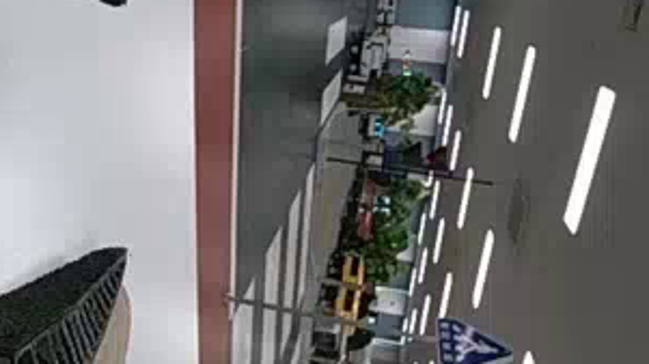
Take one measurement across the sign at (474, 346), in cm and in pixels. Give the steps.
True size ≈ 46.8 cm
Edges: (438, 346), (507, 346)
Size in the image = 507 - 438 = 69 px
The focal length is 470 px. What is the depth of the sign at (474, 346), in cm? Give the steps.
Depth = focal length × true size / size in the image = 470 × 46.8 / 69 = 318.8 cm
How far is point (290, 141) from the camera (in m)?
5.028
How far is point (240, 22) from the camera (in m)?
3.112
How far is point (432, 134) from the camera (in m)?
13.270
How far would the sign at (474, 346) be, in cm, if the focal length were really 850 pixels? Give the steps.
Depth = focal length × true size / size in the image = 850 × 46.8 / 69 = 576.5 cm
